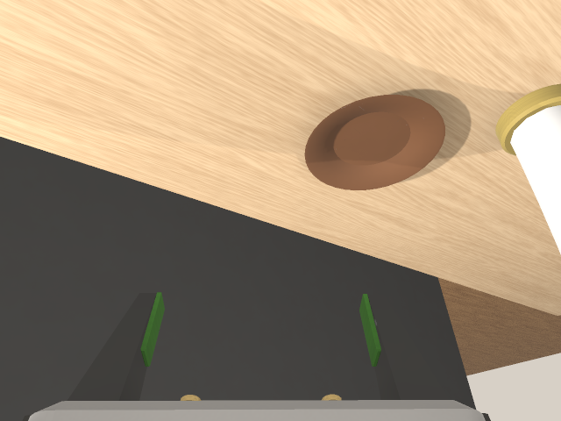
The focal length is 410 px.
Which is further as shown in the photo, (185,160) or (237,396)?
(237,396)

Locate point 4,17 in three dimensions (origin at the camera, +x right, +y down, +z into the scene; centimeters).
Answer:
(-21.8, -15.3, 32.4)

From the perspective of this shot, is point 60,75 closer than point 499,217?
Yes

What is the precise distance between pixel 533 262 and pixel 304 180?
0.525 m

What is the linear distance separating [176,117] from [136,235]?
446mm

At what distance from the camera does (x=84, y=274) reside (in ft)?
2.330

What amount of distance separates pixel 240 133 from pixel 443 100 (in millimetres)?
215

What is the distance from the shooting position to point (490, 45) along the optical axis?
0.370 m

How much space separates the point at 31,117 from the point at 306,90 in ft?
0.901

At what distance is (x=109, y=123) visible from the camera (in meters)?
0.423

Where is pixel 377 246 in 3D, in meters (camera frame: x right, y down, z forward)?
(0.161, 0.060, 0.681)

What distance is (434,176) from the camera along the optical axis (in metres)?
0.529

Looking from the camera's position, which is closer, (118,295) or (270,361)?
(118,295)

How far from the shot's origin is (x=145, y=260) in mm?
791

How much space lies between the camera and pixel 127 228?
0.801 metres

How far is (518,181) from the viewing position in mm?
550

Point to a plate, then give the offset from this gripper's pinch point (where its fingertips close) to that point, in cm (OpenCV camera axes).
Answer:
[374,142], offset (11.3, -11.0, 31.2)

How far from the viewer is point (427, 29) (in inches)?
13.93
